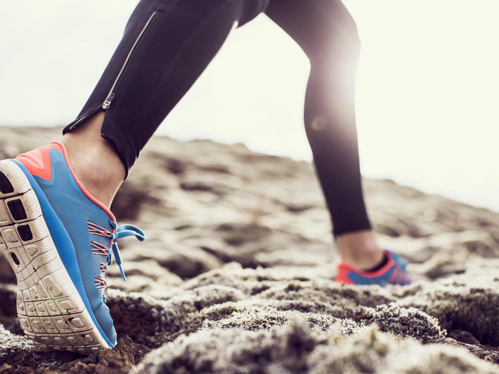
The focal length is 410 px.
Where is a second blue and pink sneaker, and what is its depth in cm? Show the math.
Position in the image: (54, 247)
Edges: (21, 155), (89, 351)
Apparent span = sqrt((89 - 21)^2 + (351 - 155)^2) = 207 px
Physical span: about 22.2 cm
Depth = focal length * physical span / apparent span = 410 * 22.2 / 207 = 44.0 cm
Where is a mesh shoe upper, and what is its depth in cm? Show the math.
Position in the image: (77, 227)
Edges: (44, 147), (115, 343)
Apparent span = sqrt((115 - 44)^2 + (343 - 147)^2) = 208 px
Physical span: about 23.1 cm
Depth = focal length * physical span / apparent span = 410 * 23.1 / 208 = 45.5 cm
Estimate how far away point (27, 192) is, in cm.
42.4
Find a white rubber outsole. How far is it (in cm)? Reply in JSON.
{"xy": [36, 264], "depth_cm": 42.7}
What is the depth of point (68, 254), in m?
0.441
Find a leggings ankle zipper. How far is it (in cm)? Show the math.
Position in the image: (116, 79)
Edges: (71, 129), (157, 11)
Apparent span = sqrt((157 - 71)^2 + (129 - 11)^2) = 146 px
Physical span: about 16.2 cm
Depth = focal length * physical span / apparent span = 410 * 16.2 / 146 = 45.5 cm
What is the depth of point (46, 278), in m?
0.423
